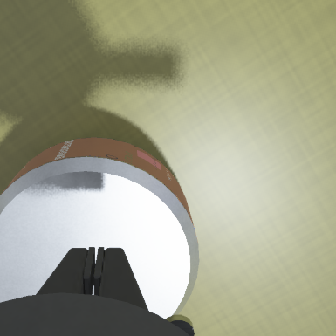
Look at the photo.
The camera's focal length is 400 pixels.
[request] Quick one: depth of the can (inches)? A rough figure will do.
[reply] It's about 6 inches away.
